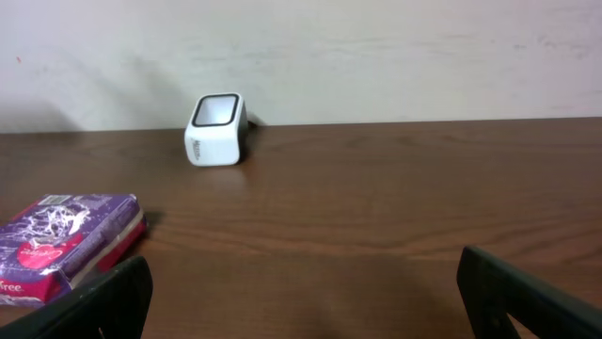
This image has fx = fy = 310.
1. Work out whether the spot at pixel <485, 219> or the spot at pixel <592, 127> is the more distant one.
spot at pixel <592, 127>
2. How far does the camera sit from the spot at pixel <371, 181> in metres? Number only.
0.424
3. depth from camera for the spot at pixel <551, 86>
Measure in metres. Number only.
0.518
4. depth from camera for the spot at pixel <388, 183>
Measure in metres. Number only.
0.416
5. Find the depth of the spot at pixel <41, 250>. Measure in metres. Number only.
0.279
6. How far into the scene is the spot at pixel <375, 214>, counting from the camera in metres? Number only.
0.363
